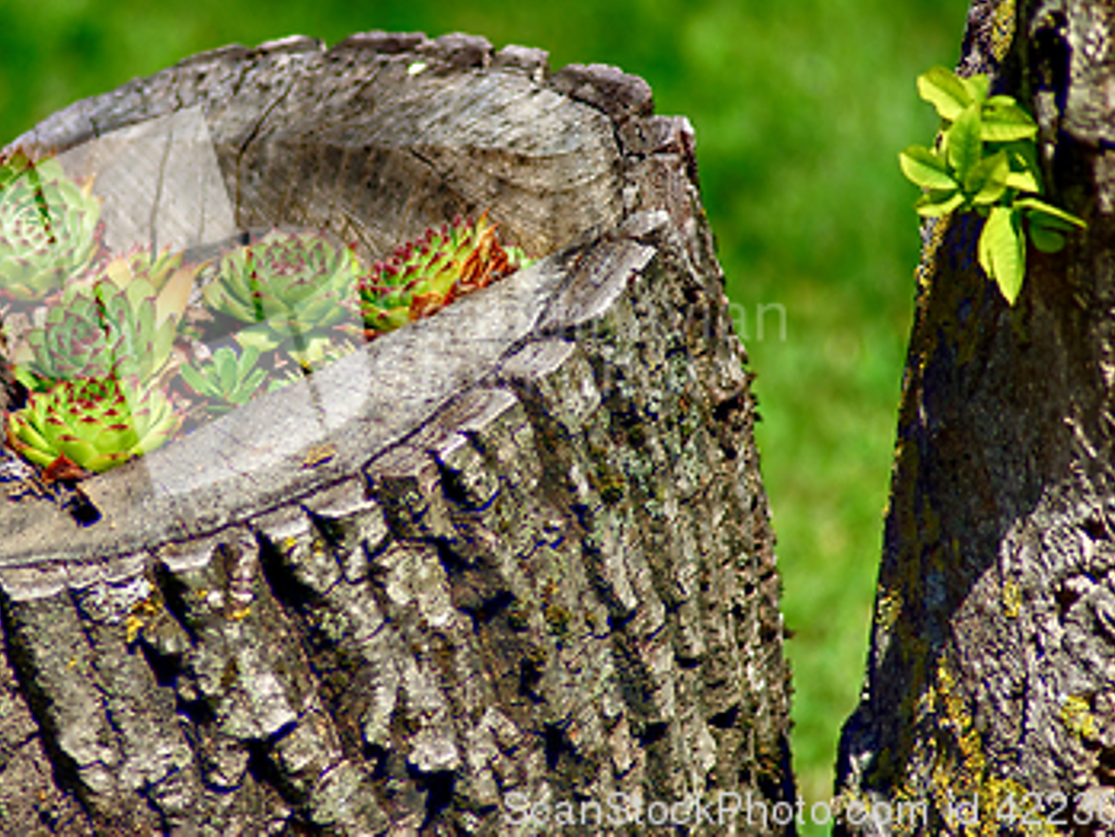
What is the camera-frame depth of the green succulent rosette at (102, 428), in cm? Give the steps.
Opposite edges: (8, 442), (175, 412)
Actual size across the view ≈ 5.8 cm
Apparent size = √((175 - 8)² + (442 - 412)²) = 170 px
Focal length ≈ 8290 px
Distance from the camera = focal length · actual size / apparent size = 8290 · 5.8 / 170 = 282.8 cm
